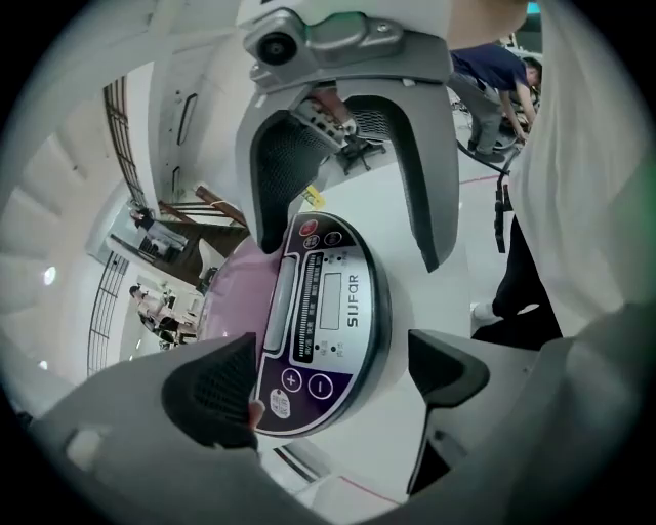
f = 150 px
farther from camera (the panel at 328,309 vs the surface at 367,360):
the panel at 328,309
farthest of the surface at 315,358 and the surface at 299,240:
the surface at 299,240
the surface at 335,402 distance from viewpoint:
0.070 m
